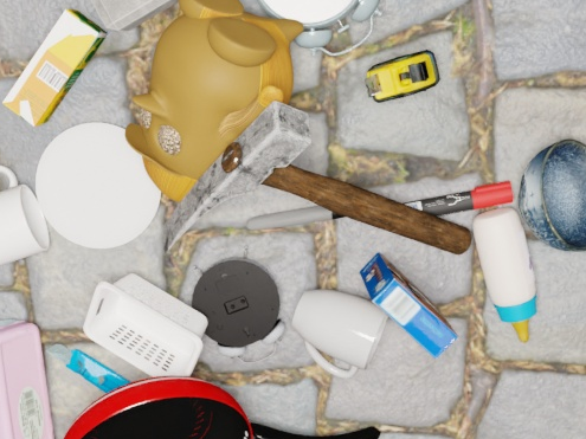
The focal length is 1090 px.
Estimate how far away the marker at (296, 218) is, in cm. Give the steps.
Edges: (246, 227), (332, 211)
Actual span across the view ≈ 9.3 cm
Span in the image = √((332 - 246)² + (227 - 211)²) = 87 px
Depth = focal length × actual span / span in the image = 1090 × 9.3 / 87 = 116.5 cm
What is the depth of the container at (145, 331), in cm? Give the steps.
Edges: (92, 294), (199, 358)
Actual span across the view ≈ 13.3 cm
Span in the image = √((199 - 92)² + (358 - 294)²) = 125 px
Depth = focal length × actual span / span in the image = 1090 × 13.3 / 125 = 116.0 cm
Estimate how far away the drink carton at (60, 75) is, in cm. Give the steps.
Edges: (88, 18), (20, 116)
Actual span across the view ≈ 12.3 cm
Span in the image = √((88 - 20)² + (116 - 18)²) = 119 px
Depth = focal length × actual span / span in the image = 1090 × 12.3 / 119 = 112.7 cm
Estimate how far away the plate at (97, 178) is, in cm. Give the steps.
Edges: (34, 191), (161, 191)
Actual span across the view ≈ 13.6 cm
Span in the image = 161 - 34 = 127 px
Depth = focal length × actual span / span in the image = 1090 × 13.6 / 127 = 116.7 cm
